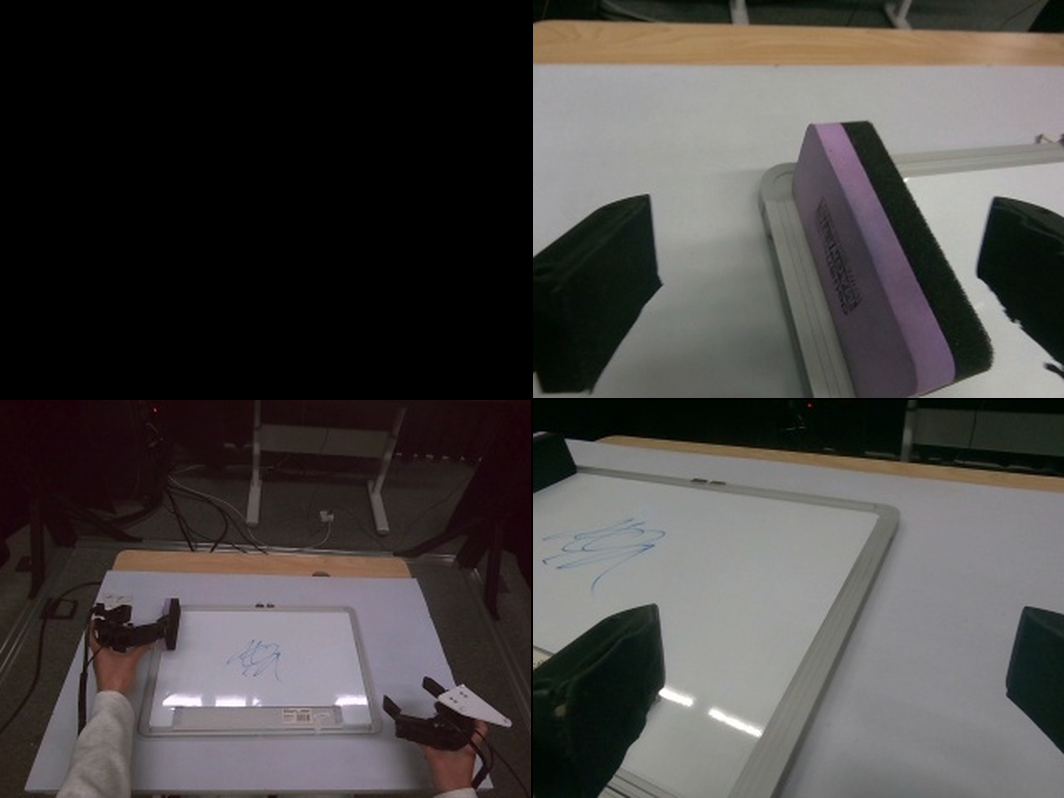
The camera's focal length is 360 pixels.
Please report the distance between the lens and the purple eraser @ column 872, row 274. (in cm) -> 11.9cm
quick q: pixel column 679, row 97 under 10cm from the cam? -> no
How far from the camera would you say pixel column 913, row 302 is (cm)? -> 11.1cm
I'd like the distance from the camera to pixel column 820, row 138. (in cm) -> 14.9cm
